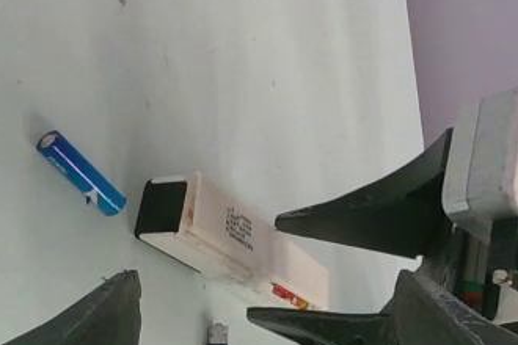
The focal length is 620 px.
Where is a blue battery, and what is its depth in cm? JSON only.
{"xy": [60, 152], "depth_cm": 23.1}
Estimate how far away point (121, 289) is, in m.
0.14
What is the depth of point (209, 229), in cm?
27.9
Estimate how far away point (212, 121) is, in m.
0.34
